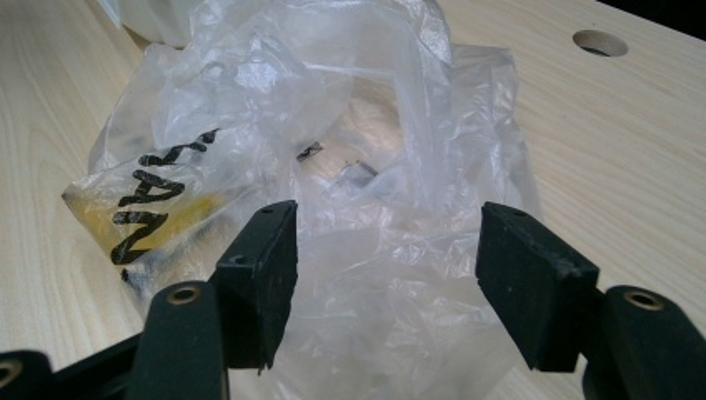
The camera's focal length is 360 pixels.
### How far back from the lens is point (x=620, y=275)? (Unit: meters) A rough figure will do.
Approx. 0.19 m.

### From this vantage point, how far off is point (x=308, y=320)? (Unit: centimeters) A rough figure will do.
Approx. 17 cm.

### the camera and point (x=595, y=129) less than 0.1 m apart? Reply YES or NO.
NO.

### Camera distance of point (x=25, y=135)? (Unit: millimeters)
Approx. 257 mm.

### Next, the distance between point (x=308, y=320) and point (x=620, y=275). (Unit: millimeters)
Approx. 167 mm.

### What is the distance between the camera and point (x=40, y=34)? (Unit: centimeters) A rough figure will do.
Approx. 34 cm.

